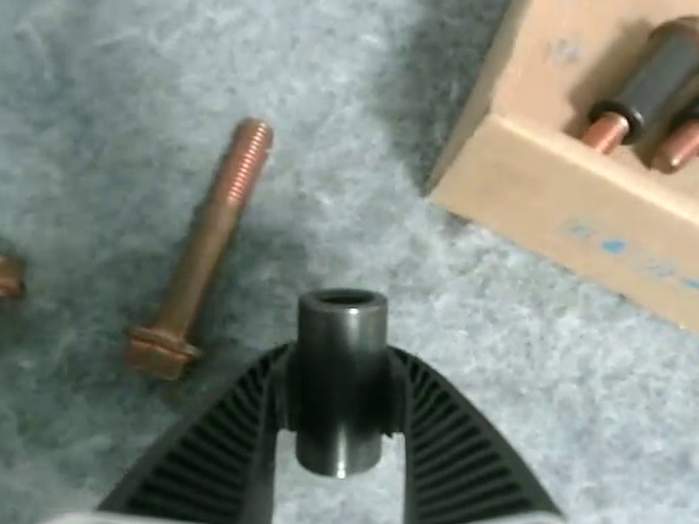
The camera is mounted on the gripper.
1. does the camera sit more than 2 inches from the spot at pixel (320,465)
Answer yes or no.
yes
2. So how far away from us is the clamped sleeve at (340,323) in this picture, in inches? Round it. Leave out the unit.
4
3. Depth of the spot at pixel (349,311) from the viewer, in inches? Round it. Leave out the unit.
4
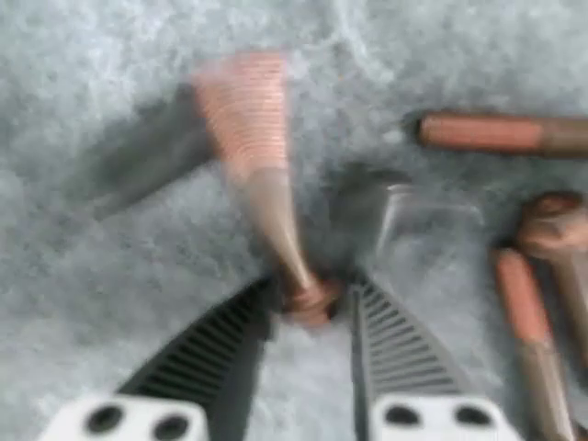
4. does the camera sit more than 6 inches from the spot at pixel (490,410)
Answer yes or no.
no
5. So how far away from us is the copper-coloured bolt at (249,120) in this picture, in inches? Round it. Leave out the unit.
4
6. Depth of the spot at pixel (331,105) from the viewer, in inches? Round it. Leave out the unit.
4
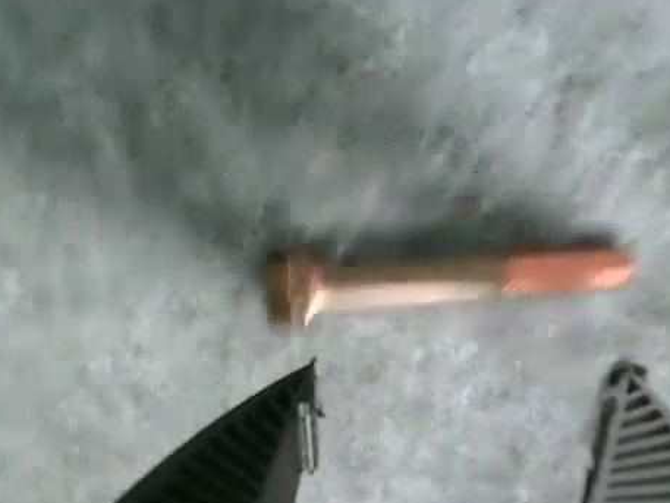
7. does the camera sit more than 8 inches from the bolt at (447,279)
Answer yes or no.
no
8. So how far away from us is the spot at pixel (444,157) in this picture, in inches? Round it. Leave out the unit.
5
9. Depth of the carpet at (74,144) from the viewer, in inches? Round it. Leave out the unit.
5
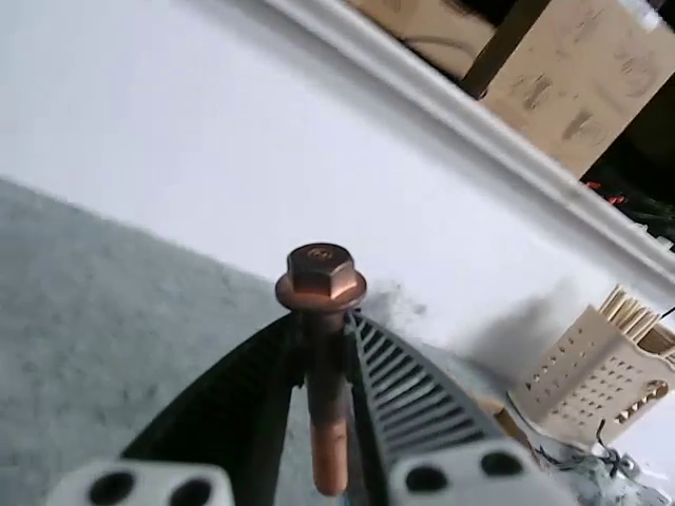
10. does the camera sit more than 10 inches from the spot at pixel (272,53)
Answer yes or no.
yes
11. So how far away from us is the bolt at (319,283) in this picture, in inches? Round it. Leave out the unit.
5
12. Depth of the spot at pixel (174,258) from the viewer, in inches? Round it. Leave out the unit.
18
